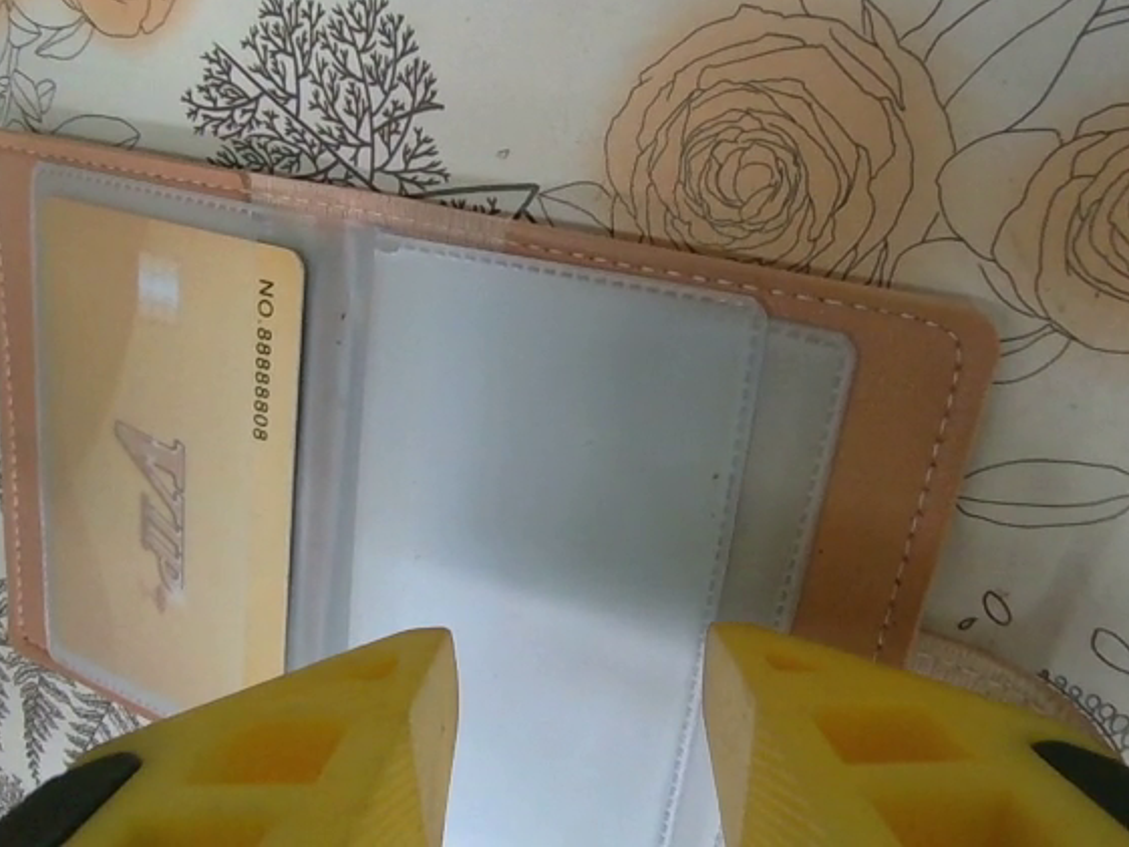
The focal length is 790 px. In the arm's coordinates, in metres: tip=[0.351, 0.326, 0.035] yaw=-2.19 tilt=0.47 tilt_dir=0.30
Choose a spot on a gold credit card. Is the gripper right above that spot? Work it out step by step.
Gold credit card: pixel (170, 322)
Going straight down, the gripper lands at: (631, 594)
Offset right in the picture ≈ -0.077 m
Offset up in the picture ≈ 0.037 m
Picture right, in the arm's axes = (cos(yaw), sin(yaw)) = (cos(-2.19), sin(-2.19)) = (-0.580, -0.814)
Picture up, in the arm's axes = (-sin(yaw), cos(yaw)) = (0.814, -0.580)
Move = offset right × picture right + offset up × picture up = -0.077 × (-0.580, -0.814) + 0.037 × (0.814, -0.580) = (0.075, 0.041) m
Goal = tip + move = (0.351, 0.326) + (0.075, 0.041) = (0.426, 0.367) m
Length of the move = √(0.075² + 0.041²) = 0.085 m
Lined up (within 0.02 m)? 0.085 ≥ 0.02, so no
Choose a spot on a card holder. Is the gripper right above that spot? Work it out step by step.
Card holder: pixel (562, 445)
Going straight down, the gripper lands at: (631, 594)
Offset right in the picture ≈ -0.010 m
Offset up in the picture ≈ 0.021 m
Picture right, in the arm's axes = (cos(yaw), sin(yaw)) = (cos(-2.19), sin(-2.19)) = (-0.580, -0.814)
Picture up, in the arm's axes = (-sin(yaw), cos(yaw)) = (0.814, -0.580)
Move = offset right × picture right + offset up × picture up = -0.010 × (-0.580, -0.814) + 0.021 × (0.814, -0.580) = (0.023, -0.004) m
Goal = tip + move = (0.351, 0.326) + (0.023, -0.004) = (0.374, 0.322) m
Length of the move = √(0.023² + (-0.004)²) = 0.023 m
Lined up (within 0.02 m)? 0.023 ≥ 0.02, so no
